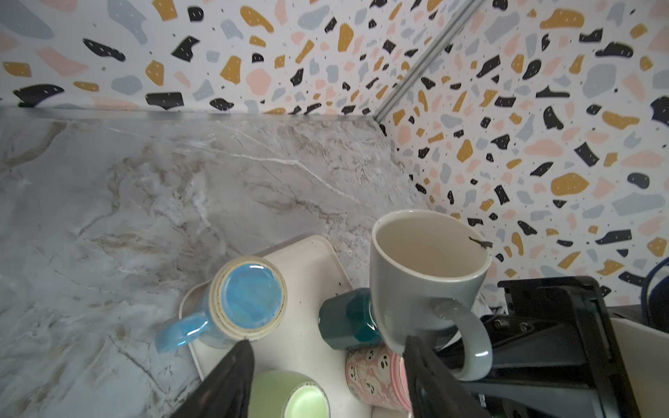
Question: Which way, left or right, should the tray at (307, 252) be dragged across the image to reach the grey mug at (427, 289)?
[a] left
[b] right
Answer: b

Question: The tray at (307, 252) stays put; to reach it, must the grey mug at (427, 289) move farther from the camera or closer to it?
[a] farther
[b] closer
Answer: a

